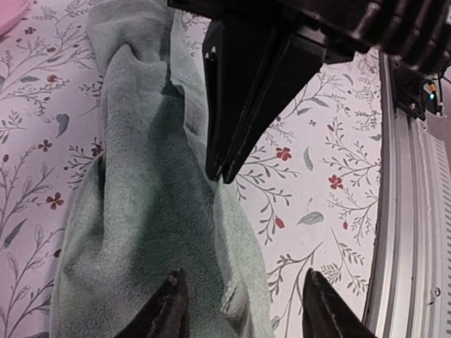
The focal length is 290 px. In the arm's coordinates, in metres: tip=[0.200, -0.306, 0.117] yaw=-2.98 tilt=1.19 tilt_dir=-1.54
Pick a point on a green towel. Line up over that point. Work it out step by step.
Green towel: pixel (149, 218)
Where the gripper would land: (195, 314)
Offset right in the picture ≈ -0.040 m
Offset up in the picture ≈ 0.061 m
Picture right, in the arm's axes = (cos(yaw), sin(yaw)) = (cos(-2.98), sin(-2.98)) = (-0.987, -0.161)
Picture up, in the arm's axes = (-sin(yaw), cos(yaw)) = (0.161, -0.987)
Move = offset right × picture right + offset up × picture up = -0.040 × (-0.987, -0.161) + 0.061 × (0.161, -0.987) = (0.049, -0.054) m
New position = tip + move = (0.200, -0.306) + (0.049, -0.054) = (0.249, -0.360) m
Length of the move = √(0.049² + (-0.054)²) = 0.073 m
Already lined up (within 0.02 m)? 0.073 ≥ 0.02, so no
